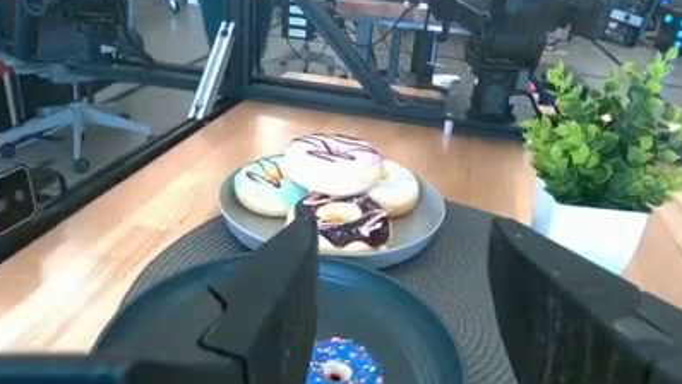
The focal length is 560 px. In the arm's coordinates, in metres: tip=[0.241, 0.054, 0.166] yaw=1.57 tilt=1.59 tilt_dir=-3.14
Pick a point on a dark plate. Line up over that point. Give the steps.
Dark plate: pixel (191, 324)
Spot straight below the gripper: below the image
Gap right in the image ≈ -0.030 m
Gap up in the image ≈ -0.042 m, ignoring height (the point only appears above the landing spot because of the viewpoint)
Image right, in the arm's axes = (cos(yaw), sin(yaw)) = (cos(1.57), sin(1.57)) = (0.001, 1.000)
Image up, in the arm's axes = (-sin(yaw), cos(yaw)) = (-1.000, 0.001)
Move = gap right × image right + gap up × image up = -0.030 × (0.001, 1.000) + (-0.042) × (-1.000, 0.001) = (0.042, -0.030) m
Target = tip + move = (0.241, 0.054) + (0.042, -0.030) = (0.283, 0.024) m
Length of the move = √(0.042² + (-0.030)²) = 0.052 m
Lined up to begin with (within 0.02 m)? 0.052 ≥ 0.02, so no
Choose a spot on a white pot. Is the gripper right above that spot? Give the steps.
White pot: pixel (588, 227)
Spot straight below the gripper: below the image
Gap right in the image ≈ 0.173 m
Gap up in the image ≈ 0.263 m
Image right, in the arm's axes = (cos(yaw), sin(yaw)) = (cos(1.57), sin(1.57)) = (0.001, 1.000)
Image up, in the arm's axes = (-sin(yaw), cos(yaw)) = (-1.000, 0.001)
Move = gap right × image right + gap up × image up = 0.173 × (0.001, 1.000) + 0.263 × (-1.000, 0.001) = (-0.263, 0.173) m
Target = tip + move = (0.241, 0.054) + (-0.263, 0.173) = (-0.022, 0.227) m
Length of the move = √((-0.263)² + 0.173²) = 0.315 m
Lined up (within 0.02 m)? 0.315 ≥ 0.02, so no
